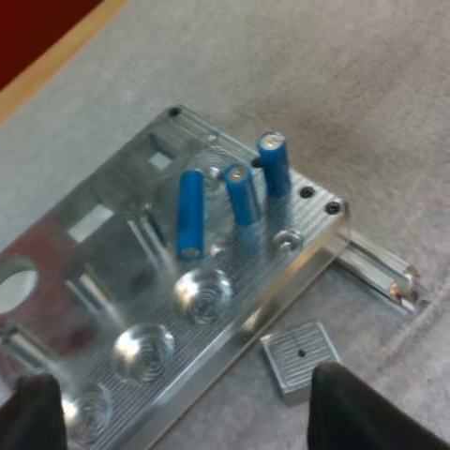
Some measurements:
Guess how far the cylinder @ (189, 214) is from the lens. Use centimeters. 39.0 cm
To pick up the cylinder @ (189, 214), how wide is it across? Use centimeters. 1.7 cm
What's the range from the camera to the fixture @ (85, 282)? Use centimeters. 36.1 cm
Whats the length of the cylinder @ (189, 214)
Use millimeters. 67 mm
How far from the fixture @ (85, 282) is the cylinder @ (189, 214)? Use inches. 3.4 in
